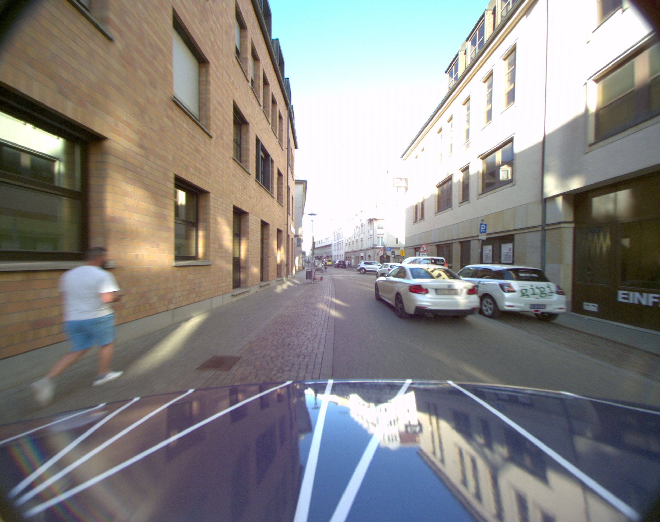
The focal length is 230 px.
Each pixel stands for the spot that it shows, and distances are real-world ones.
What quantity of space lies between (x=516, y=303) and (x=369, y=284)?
10.6 m

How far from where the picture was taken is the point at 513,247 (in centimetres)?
1031

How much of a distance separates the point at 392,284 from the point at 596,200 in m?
7.10

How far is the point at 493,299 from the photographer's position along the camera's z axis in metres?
6.09

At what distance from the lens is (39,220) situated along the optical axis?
12.4 ft

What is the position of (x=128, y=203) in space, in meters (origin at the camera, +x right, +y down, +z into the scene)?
(-3.70, -1.09, 4.23)

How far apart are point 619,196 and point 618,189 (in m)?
0.20

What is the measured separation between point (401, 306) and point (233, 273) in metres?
7.15

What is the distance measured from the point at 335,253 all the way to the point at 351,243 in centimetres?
1880

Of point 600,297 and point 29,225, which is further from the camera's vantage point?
point 600,297

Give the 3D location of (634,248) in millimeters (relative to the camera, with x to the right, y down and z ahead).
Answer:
(8354, -417, 6387)

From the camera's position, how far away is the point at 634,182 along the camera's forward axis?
6263 mm

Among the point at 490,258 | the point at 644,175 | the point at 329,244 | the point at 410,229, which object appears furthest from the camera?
the point at 329,244

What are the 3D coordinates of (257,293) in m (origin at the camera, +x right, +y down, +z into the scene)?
(-3.47, 1.41, 10.91)

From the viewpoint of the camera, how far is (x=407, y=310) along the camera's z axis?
208 inches

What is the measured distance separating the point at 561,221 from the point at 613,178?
6.08 feet

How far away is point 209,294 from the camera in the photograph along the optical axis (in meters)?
6.85

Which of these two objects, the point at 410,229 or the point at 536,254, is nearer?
the point at 536,254

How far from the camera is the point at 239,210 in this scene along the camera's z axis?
885 centimetres

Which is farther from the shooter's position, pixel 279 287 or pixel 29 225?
pixel 279 287

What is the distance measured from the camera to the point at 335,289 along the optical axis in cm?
1332

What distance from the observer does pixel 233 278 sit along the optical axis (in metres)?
9.74

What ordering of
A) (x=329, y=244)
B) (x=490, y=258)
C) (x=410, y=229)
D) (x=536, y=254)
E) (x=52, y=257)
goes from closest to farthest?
(x=52, y=257) < (x=536, y=254) < (x=490, y=258) < (x=410, y=229) < (x=329, y=244)
